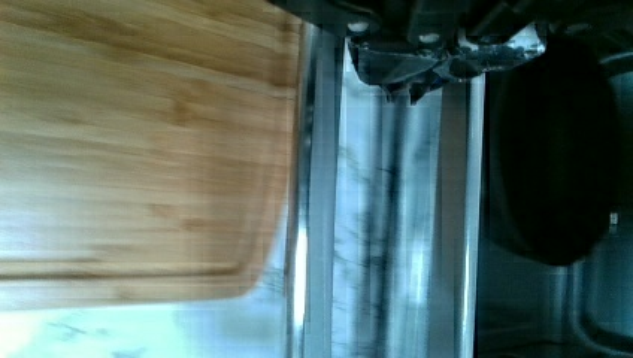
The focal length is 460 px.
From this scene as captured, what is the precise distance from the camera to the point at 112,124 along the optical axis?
236 mm

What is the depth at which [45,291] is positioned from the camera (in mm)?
219

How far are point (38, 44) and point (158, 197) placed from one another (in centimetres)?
9.3

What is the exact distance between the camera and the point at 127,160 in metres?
0.240

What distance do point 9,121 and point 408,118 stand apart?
9.82 inches

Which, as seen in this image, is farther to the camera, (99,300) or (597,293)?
(597,293)

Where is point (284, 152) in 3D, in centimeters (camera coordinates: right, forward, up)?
(-2.5, 29.1, 1.4)

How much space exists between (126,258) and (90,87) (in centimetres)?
8.9

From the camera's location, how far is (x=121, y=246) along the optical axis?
0.781 feet

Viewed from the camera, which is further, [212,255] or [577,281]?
[577,281]

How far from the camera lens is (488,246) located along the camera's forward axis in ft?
1.232

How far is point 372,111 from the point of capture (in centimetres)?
35.1

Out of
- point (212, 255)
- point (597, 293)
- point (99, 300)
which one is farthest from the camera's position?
point (597, 293)

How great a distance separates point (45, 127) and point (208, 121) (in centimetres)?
8.0

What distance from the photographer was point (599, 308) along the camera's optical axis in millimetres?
416

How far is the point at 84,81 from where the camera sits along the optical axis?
229mm

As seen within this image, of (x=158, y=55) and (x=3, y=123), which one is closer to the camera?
(x=3, y=123)

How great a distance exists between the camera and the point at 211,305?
0.282m

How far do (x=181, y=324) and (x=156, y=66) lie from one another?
149mm

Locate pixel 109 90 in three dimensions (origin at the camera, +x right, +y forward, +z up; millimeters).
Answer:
(-109, 235, 43)

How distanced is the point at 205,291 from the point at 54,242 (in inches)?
3.20

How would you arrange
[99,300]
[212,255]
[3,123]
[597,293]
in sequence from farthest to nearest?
[597,293], [212,255], [99,300], [3,123]

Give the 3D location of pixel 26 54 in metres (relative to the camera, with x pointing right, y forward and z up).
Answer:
(-0.139, 0.215, 0.056)
